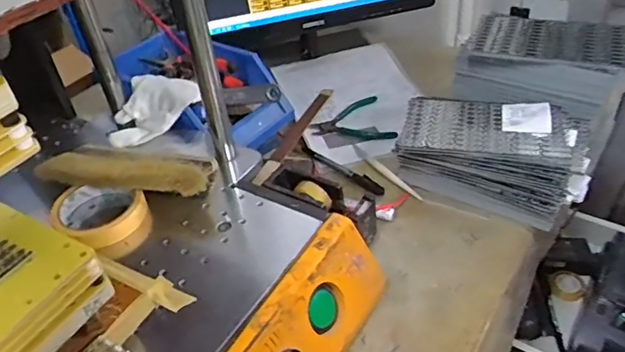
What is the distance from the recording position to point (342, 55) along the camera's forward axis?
901 mm

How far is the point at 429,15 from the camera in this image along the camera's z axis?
927 mm

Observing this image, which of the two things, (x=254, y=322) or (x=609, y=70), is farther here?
(x=609, y=70)

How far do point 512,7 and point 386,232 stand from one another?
94.3cm

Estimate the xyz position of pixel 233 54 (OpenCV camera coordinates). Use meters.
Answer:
(-0.114, -0.174, 0.760)

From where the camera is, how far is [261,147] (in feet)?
2.469

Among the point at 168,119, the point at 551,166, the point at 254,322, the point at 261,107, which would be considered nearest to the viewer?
the point at 254,322

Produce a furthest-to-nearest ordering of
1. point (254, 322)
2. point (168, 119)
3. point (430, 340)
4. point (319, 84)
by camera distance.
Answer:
point (319, 84)
point (168, 119)
point (430, 340)
point (254, 322)

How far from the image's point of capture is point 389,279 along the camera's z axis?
1.889 ft

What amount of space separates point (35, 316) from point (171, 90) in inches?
14.77

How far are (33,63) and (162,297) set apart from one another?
15.36 inches

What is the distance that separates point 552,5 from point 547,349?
88.3 cm

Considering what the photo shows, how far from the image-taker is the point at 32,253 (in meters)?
0.408

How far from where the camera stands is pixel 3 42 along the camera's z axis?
0.664 meters

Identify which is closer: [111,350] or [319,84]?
[111,350]

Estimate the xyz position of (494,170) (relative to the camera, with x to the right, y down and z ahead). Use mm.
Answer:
(214, -6, 620)

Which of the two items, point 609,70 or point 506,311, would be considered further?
point 609,70

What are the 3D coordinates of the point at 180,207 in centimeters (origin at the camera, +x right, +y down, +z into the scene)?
(-14.7, 3.5, 58.7)

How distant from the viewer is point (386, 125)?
0.784 meters

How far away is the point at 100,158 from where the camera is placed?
1.923ft

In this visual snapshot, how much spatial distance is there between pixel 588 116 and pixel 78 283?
2.006ft

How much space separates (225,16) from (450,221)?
51.1cm

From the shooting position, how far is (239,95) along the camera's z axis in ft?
2.382
